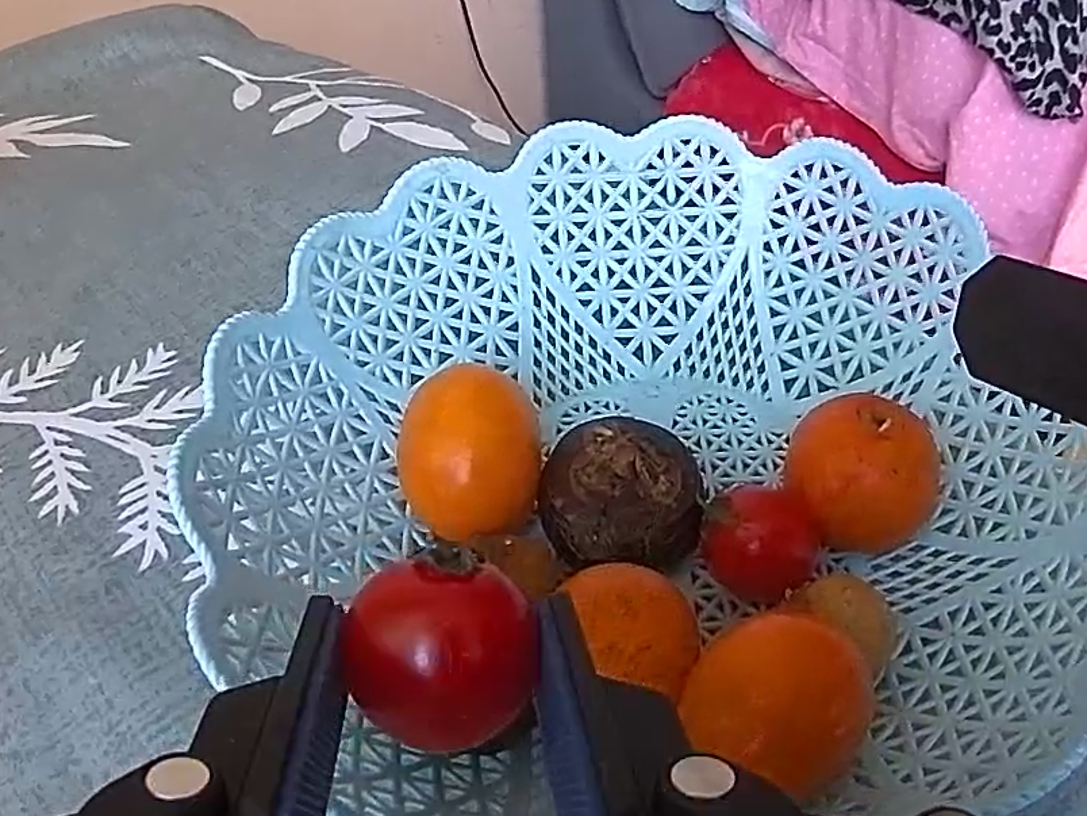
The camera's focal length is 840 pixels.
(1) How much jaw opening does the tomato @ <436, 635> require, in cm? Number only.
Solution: 2.9
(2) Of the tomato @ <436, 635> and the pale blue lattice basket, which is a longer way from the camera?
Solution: pale blue lattice basket
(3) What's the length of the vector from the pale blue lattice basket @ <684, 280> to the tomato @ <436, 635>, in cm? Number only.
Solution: 16.6
